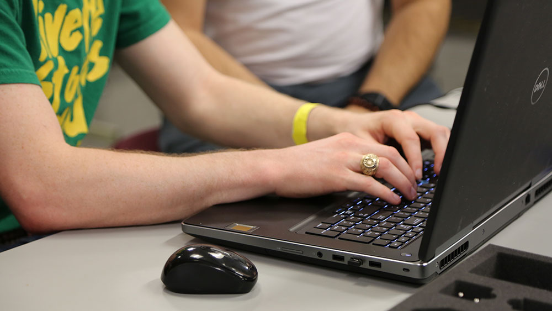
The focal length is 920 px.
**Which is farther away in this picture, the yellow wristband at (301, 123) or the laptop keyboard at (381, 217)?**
yellow wristband

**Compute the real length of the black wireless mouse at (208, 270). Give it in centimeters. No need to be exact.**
9

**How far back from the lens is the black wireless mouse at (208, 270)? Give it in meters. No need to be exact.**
0.87

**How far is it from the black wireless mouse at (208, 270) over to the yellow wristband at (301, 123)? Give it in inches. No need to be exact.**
17

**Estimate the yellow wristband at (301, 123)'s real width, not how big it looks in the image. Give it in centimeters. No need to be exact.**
2

